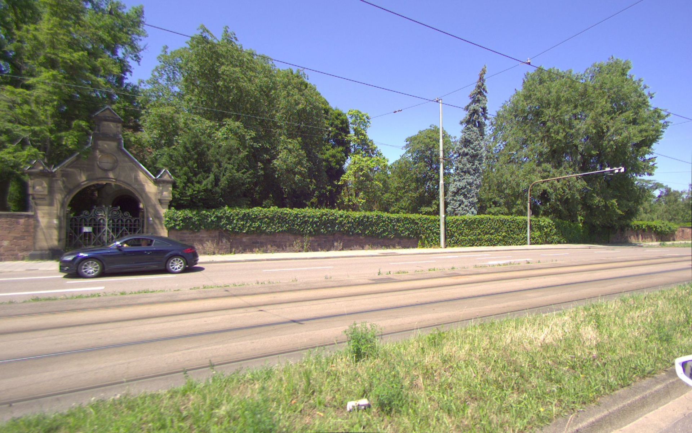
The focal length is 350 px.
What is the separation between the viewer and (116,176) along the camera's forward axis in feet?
53.8

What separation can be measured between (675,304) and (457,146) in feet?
87.4

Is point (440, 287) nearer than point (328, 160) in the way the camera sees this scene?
Yes

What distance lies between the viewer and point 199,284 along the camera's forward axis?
977 cm

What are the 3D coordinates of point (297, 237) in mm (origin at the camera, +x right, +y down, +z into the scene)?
(-2996, 1037, 20955)

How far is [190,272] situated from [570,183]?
33.7 meters

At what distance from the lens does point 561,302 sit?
7.27m

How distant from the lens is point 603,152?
31640 millimetres

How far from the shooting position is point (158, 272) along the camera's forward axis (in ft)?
39.2

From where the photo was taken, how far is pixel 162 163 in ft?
57.8

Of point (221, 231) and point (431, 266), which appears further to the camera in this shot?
point (221, 231)

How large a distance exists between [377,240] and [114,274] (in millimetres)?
15745

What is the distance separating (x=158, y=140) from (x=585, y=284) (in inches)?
778

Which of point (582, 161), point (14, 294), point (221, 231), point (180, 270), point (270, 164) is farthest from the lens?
point (582, 161)

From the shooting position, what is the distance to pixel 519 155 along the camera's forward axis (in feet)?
116

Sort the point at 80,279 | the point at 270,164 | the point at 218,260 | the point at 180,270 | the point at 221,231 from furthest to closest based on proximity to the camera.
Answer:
the point at 270,164 > the point at 221,231 > the point at 218,260 > the point at 180,270 > the point at 80,279

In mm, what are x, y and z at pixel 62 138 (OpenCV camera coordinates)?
(-11870, -3197, 14736)

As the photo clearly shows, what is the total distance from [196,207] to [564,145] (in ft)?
109

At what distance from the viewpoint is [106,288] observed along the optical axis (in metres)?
9.21

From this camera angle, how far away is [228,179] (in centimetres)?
1888

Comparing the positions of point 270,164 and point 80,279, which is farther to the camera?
point 270,164

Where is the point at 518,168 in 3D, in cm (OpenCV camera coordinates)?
(1626, -467, 3396)

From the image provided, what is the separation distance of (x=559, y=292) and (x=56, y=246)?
18.9 metres
